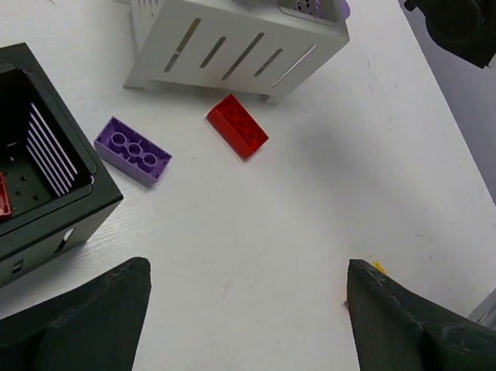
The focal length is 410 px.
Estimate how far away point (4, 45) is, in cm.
35.6
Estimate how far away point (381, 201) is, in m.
0.566
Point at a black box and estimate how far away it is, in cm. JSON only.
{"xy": [28, 123], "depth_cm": 27.2}
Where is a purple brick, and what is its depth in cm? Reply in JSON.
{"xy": [133, 151], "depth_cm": 38.4}
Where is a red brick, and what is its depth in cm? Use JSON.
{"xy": [238, 125], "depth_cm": 45.1}
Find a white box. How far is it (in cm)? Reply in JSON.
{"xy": [238, 40], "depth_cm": 37.3}
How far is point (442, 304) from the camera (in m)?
0.580
